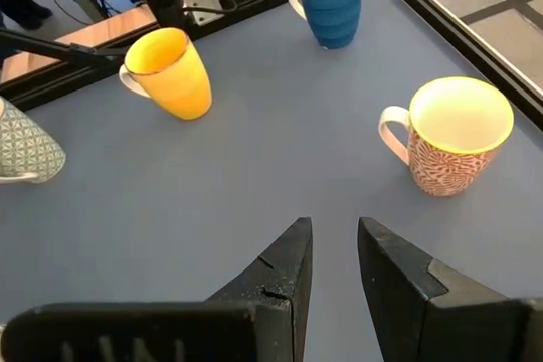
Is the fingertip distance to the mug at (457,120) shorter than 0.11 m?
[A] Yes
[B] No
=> B
